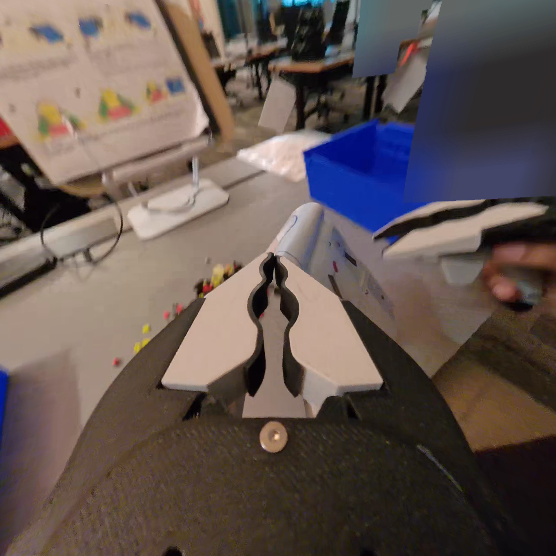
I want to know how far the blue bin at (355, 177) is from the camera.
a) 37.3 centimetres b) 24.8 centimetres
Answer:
a)
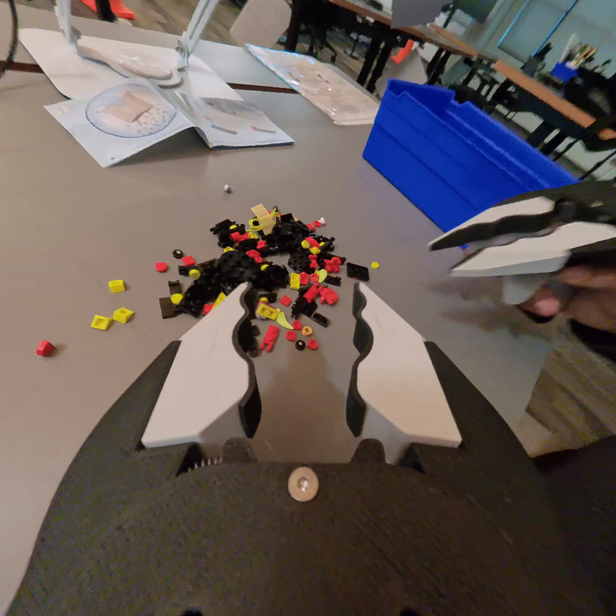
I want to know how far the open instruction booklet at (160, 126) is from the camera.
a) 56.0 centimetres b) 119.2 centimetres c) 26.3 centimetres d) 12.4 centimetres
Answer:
c)
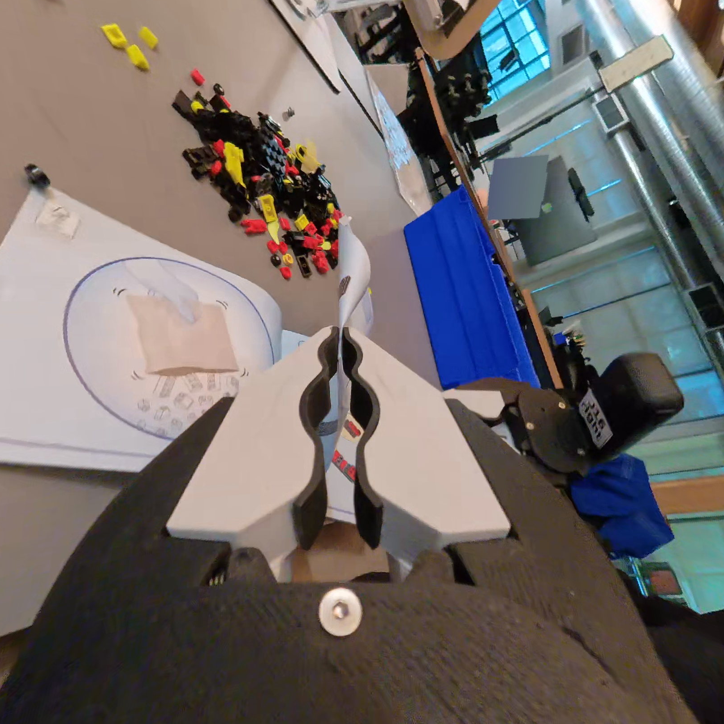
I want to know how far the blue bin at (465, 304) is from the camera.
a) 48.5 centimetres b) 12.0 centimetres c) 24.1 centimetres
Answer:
a)
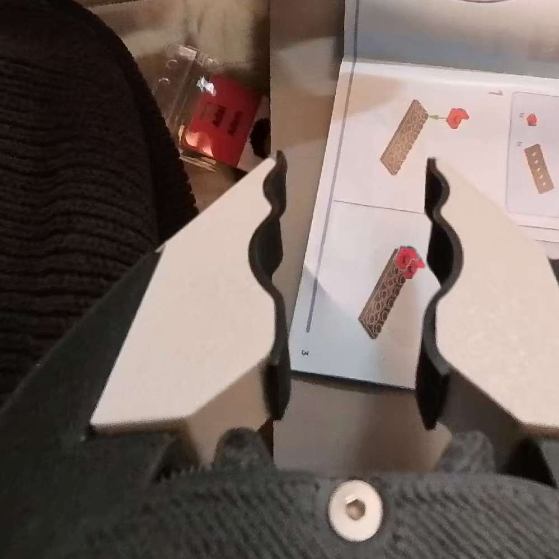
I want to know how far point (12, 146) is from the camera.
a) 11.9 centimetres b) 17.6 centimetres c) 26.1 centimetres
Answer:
b)
